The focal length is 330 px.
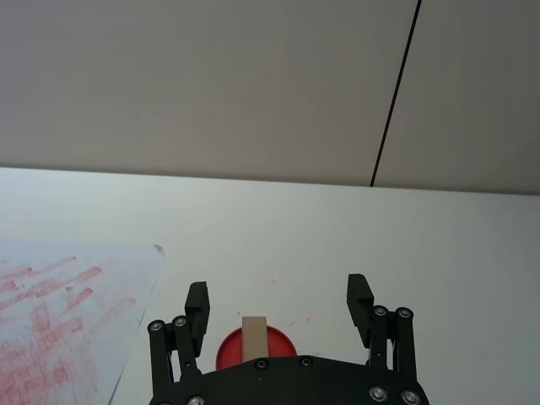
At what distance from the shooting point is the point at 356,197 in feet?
1.469

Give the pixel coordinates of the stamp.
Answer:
[254,332]

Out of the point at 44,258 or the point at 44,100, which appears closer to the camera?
the point at 44,258

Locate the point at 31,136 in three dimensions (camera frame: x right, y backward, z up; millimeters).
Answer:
(-326, -451, 91)

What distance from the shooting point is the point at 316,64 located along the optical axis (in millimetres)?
375

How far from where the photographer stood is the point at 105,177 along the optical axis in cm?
46.0

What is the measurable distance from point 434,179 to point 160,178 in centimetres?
38.1

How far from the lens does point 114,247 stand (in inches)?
14.02

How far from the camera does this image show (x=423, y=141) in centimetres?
42.6

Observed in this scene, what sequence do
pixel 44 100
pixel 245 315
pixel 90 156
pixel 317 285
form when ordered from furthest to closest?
pixel 90 156
pixel 44 100
pixel 317 285
pixel 245 315

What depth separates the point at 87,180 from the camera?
0.451 metres

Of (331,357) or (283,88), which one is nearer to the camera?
(331,357)

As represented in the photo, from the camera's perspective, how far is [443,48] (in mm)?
358

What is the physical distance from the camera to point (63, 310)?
0.295 metres

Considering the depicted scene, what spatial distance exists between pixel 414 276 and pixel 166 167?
347mm

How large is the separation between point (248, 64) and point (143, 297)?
10.78 inches

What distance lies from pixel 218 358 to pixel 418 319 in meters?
0.184

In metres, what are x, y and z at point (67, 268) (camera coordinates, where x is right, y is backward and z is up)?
(-0.203, -0.330, -0.066)
